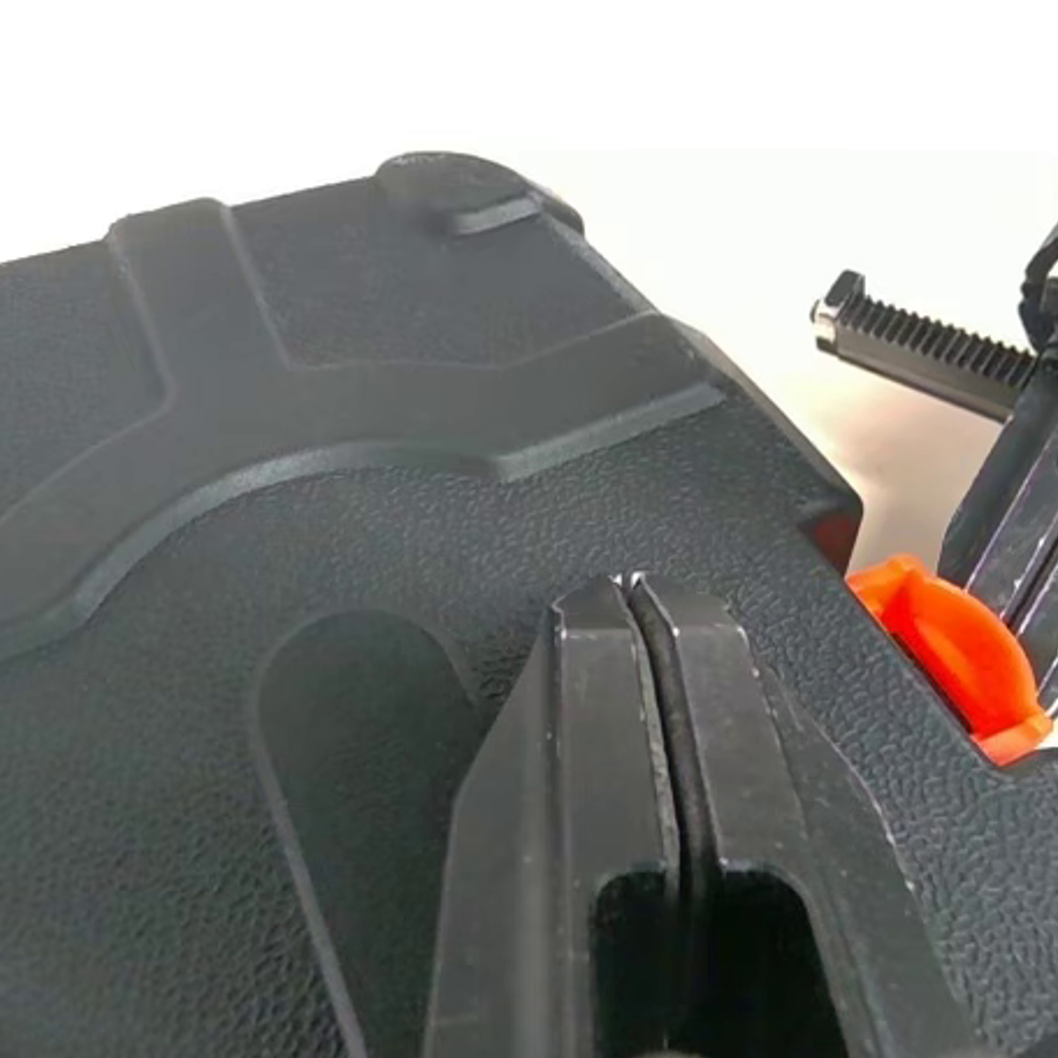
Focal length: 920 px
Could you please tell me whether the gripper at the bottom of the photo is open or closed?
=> The gripper looks closed, with its fingers nearly touching.
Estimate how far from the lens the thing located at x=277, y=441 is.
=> It's 128 mm away.
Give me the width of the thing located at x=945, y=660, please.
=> 10 mm or so.
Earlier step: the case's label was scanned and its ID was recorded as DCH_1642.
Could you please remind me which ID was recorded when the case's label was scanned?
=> The recorded ID was DCH_1642.
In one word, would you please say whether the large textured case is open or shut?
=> Shut
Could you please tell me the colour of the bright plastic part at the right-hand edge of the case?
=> The bright plastic part is orange.
